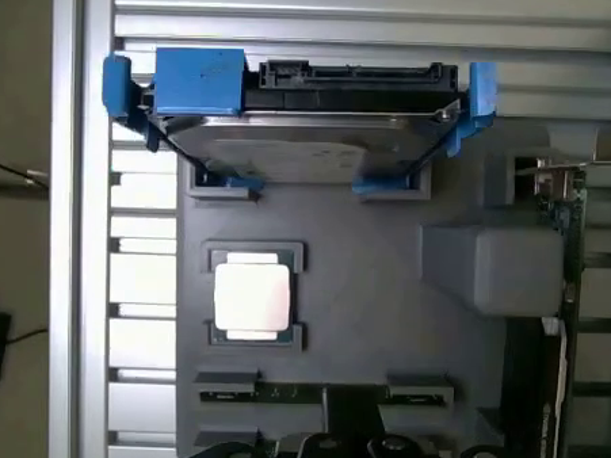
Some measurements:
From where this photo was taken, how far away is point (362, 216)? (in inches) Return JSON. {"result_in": 12.2}
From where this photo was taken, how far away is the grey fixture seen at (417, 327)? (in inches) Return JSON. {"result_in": 12.1}
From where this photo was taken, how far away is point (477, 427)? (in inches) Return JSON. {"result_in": 12.0}
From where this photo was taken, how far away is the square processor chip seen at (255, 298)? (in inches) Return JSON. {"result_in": 11.7}
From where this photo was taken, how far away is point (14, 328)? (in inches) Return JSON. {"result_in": 47.7}
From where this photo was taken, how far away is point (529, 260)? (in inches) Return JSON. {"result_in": 6.7}
